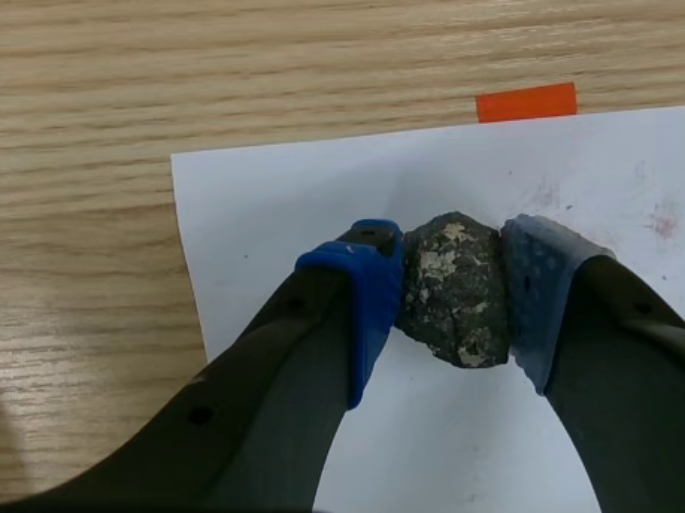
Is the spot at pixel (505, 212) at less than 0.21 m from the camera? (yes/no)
Yes
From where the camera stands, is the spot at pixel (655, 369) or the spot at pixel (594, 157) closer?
spot at pixel (655, 369)
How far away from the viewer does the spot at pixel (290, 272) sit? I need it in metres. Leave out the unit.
0.124
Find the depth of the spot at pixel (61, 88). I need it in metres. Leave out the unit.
0.116
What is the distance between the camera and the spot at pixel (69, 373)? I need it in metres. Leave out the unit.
0.132
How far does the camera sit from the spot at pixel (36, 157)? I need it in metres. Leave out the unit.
0.120
